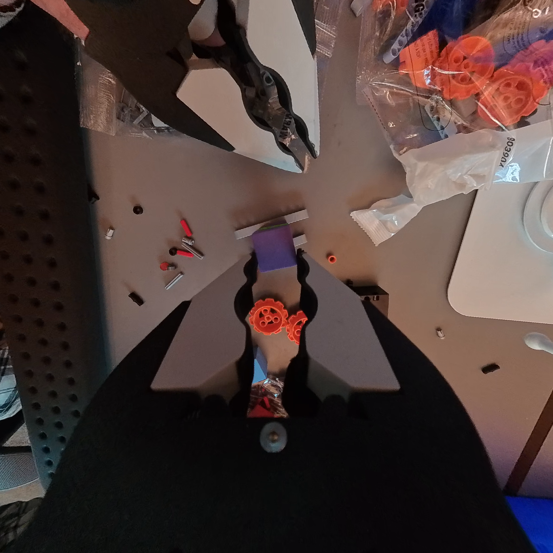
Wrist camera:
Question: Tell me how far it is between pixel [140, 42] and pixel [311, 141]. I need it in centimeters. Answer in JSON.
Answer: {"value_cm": 10.4}

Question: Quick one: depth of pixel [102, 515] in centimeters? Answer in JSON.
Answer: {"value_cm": 3.9}

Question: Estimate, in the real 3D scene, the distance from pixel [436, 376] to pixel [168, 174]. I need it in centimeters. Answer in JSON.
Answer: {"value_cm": 23.9}

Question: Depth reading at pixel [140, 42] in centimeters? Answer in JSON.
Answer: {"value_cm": 9.2}

